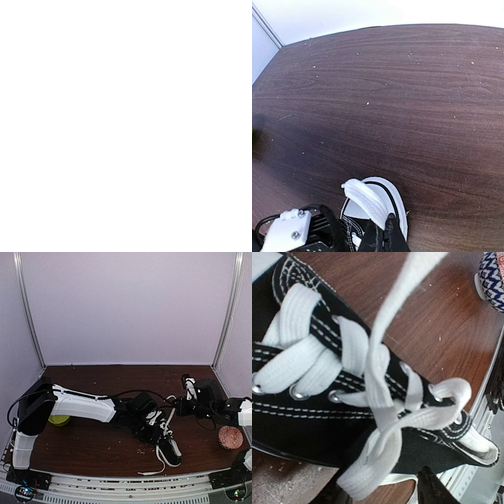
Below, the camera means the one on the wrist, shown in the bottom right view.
How far off is the black sneaker at (290, 420) from pixel (419, 376)? (in m) Roughly is fine. Return JSON.

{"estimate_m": 0.06}

So how far away from us is the black sneaker at (290, 420) in this picture? (in m) Roughly is fine. Return JSON.

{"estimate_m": 0.07}

Compare pixel (470, 347) with pixel (423, 371): which one is closer to the camera? Return JSON.

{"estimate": "pixel (423, 371)"}

Say the depth of pixel (296, 494). (in m) Roughly is fine. Return JSON.

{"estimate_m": 0.10}

So how far is pixel (423, 371) from pixel (470, 347)? (in m) Roughly is fine. Return JSON.

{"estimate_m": 0.10}

I want to know how far pixel (340, 434) is from the camera. (in m) Roughly is fine. Return JSON.

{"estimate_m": 0.08}

I'd like the distance from the camera to pixel (396, 476). (in m) Roughly is fine. Return JSON.

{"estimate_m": 0.14}

what is distance of pixel (419, 376) to the camera
(in m) Roughly is fine. Return JSON.

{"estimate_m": 0.07}

